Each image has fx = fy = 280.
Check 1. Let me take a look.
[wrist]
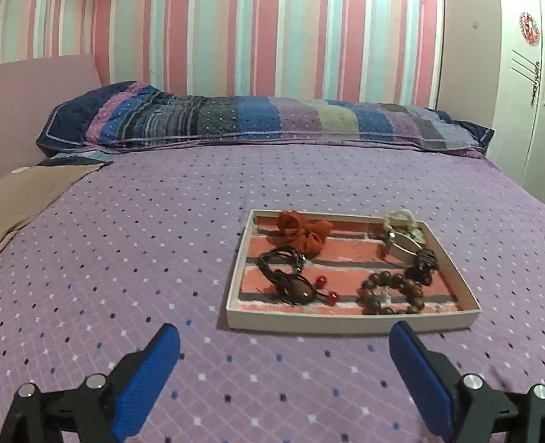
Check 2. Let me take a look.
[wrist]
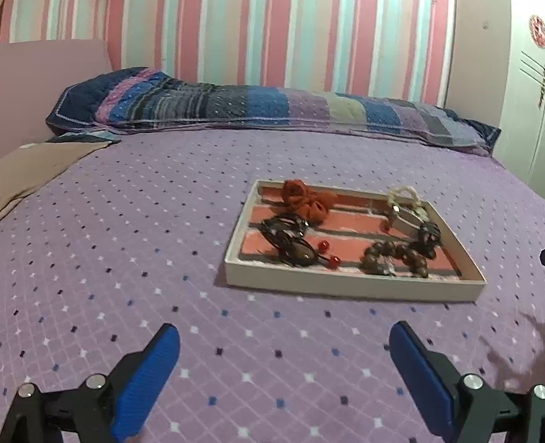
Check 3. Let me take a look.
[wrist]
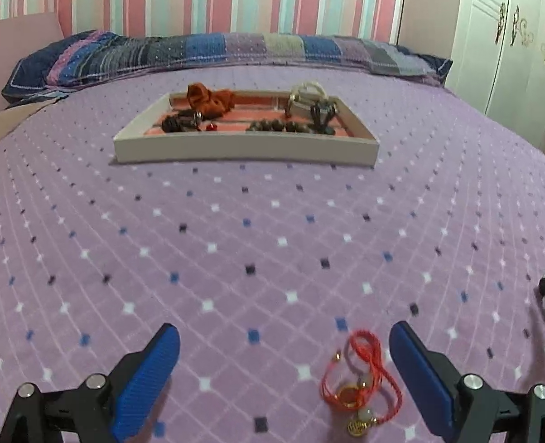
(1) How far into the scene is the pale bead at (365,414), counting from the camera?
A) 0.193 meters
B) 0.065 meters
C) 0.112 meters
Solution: C) 0.112 meters
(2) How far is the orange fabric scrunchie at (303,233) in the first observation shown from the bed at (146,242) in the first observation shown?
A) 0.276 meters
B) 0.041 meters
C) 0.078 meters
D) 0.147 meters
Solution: A) 0.276 meters
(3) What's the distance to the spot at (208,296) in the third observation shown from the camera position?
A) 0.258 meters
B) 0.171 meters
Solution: B) 0.171 meters
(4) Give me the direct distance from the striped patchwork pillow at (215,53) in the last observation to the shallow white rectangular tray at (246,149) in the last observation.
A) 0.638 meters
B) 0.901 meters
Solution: B) 0.901 meters
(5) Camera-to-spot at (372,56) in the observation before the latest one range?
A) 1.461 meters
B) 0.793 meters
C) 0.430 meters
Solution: A) 1.461 meters
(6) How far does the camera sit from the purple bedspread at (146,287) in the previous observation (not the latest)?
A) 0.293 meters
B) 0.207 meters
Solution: A) 0.293 meters
